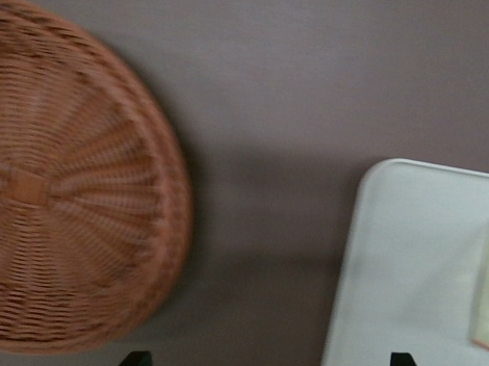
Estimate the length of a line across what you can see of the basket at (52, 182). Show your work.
Physical size ≈ 25.9 cm
Edges: (80, 29), (80, 348)
Size in the image = 348 - 29 = 319 px
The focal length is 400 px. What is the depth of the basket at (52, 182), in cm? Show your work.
Distance = focal length · physical size / size in the image = 400 · 25.9 / 319 = 32.5 cm
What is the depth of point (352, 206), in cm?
38.4
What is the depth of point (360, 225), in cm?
38.8
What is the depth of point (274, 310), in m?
0.415
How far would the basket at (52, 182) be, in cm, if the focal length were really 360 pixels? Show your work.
Distance = focal length · physical size / size in the image = 360 · 25.9 / 319 = 29.2 cm
